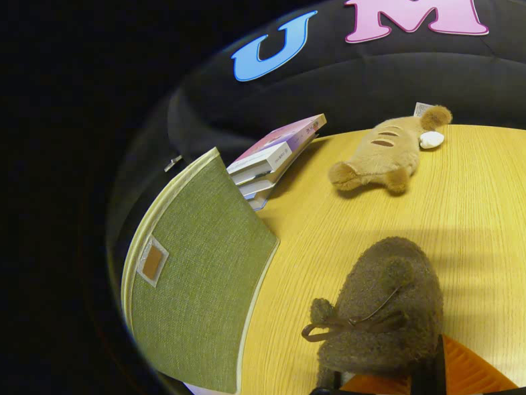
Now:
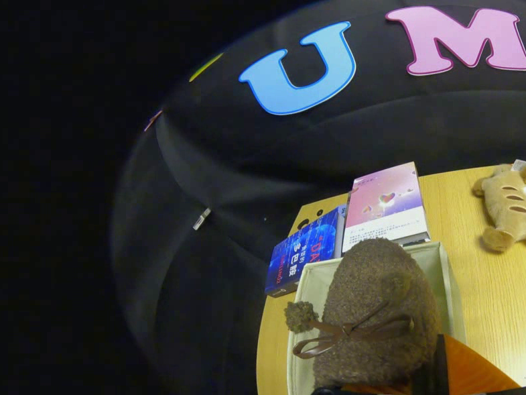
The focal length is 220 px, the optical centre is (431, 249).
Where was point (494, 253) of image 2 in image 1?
[342, 196]
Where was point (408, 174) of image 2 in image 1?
[305, 122]
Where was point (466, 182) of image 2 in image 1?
hidden
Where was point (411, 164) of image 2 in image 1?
[320, 116]
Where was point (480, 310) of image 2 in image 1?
[286, 262]
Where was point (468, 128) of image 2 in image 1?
[399, 87]
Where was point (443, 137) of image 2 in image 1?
[372, 96]
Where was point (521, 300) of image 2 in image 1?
[334, 260]
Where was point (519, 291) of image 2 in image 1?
[339, 247]
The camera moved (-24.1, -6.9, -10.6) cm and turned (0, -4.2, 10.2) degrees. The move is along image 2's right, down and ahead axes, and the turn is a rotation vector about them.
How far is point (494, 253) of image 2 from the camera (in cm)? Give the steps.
Match in image 1: (342, 196)
Lens distortion: too large to triangulate
Estimated depth ~ 41.3 cm
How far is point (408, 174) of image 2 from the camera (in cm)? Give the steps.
Match in image 1: (305, 122)
Lens distortion: too large to triangulate
Estimated depth ~ 46.5 cm
